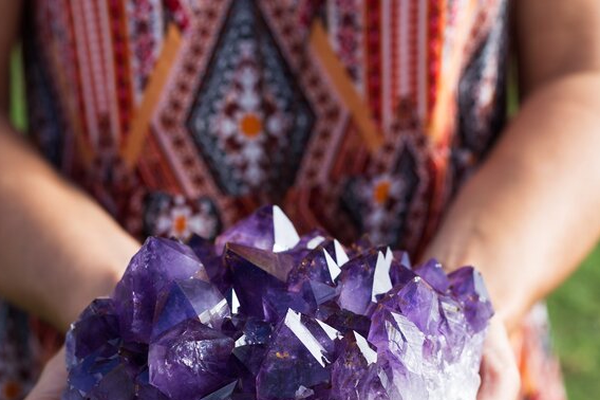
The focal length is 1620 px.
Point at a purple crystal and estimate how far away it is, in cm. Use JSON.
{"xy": [275, 356], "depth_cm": 69.8}
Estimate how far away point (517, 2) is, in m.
0.89
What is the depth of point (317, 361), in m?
0.70
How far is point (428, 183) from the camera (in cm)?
85.4
